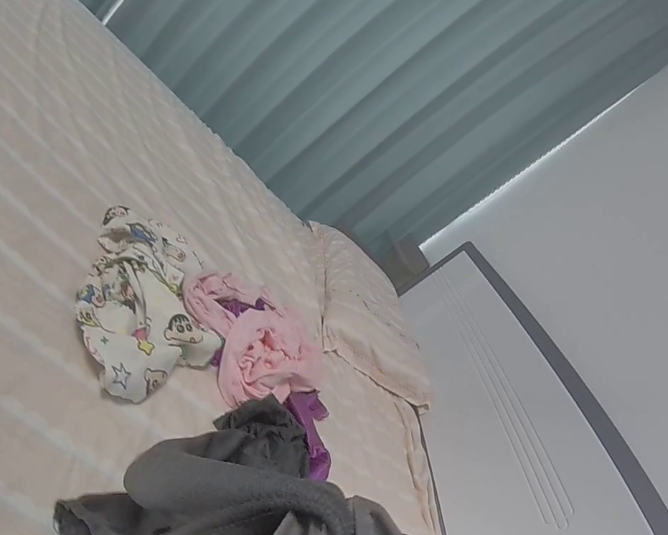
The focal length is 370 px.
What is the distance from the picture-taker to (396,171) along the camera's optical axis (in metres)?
1.714

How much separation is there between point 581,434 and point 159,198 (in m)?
1.011

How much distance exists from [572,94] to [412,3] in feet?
2.802

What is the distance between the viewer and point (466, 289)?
1.280 m

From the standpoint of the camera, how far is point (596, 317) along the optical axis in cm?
84.5

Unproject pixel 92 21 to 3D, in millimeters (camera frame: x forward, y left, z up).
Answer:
(1023, 815, 860)

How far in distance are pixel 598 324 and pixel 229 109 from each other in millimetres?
1586

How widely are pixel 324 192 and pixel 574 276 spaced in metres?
1.132

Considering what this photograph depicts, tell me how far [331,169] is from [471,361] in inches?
42.21

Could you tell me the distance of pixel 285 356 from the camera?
23.40 inches

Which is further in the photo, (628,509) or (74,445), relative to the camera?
(628,509)

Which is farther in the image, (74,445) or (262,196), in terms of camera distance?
(262,196)

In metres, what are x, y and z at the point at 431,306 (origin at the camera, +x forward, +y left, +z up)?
(1.346, -0.361, -0.142)

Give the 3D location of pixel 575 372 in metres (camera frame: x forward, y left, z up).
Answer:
(0.772, -0.583, -0.239)

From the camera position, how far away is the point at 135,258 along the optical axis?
0.476 meters

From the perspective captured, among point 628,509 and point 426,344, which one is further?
point 426,344

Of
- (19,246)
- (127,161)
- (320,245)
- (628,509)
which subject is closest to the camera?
(19,246)

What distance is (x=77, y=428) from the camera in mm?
313

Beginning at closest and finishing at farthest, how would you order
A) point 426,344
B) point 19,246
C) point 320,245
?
1. point 19,246
2. point 426,344
3. point 320,245

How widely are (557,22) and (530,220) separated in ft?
3.133

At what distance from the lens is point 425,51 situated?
1.463 metres

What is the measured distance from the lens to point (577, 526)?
1.673 ft

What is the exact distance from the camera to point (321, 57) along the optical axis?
4.830 feet
